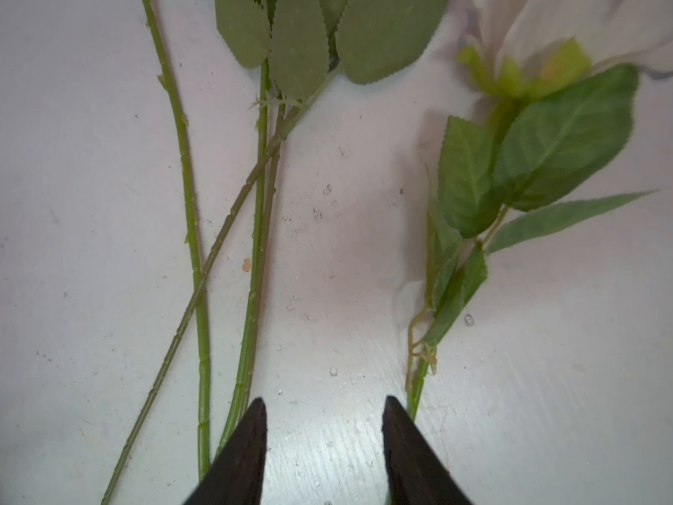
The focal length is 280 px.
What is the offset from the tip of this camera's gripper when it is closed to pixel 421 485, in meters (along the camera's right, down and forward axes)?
(0.025, -0.004, -0.033)

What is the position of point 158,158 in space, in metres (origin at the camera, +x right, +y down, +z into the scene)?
(-0.115, -0.057, 0.174)

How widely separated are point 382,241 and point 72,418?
23.0 cm

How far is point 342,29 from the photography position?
5.54 inches

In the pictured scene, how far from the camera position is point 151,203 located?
0.174m

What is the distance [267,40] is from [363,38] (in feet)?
0.171

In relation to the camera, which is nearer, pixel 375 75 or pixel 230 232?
pixel 375 75

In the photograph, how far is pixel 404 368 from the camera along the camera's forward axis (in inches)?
6.13

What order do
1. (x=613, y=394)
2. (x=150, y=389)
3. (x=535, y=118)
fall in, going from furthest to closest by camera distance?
(x=150, y=389), (x=613, y=394), (x=535, y=118)

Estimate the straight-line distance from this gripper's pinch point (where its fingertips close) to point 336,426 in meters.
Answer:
0.077

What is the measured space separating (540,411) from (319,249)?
0.137m

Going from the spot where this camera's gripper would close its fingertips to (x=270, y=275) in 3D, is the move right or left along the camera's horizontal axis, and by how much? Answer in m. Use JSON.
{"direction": "left", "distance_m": 0.033}

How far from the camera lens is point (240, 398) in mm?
162

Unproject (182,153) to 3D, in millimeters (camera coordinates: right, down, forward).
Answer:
(-95, -57, 168)

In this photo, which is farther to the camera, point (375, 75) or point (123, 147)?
point (123, 147)

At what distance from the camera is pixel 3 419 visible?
0.182 m

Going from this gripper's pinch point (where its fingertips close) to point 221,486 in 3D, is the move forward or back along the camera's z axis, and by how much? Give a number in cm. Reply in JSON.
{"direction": "back", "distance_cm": 3.5}

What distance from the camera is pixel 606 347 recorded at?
146mm

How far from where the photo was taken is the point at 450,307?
14.2 cm

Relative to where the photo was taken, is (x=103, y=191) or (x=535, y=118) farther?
(x=103, y=191)

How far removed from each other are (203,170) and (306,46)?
0.292ft

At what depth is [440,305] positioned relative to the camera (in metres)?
0.147

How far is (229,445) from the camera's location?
71 mm

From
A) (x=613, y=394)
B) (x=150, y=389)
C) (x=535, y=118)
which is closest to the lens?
(x=535, y=118)

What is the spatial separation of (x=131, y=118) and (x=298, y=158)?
0.117 meters

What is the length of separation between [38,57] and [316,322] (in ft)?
0.860

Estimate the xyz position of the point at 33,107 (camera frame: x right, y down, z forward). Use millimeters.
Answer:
(-214, -97, 186)
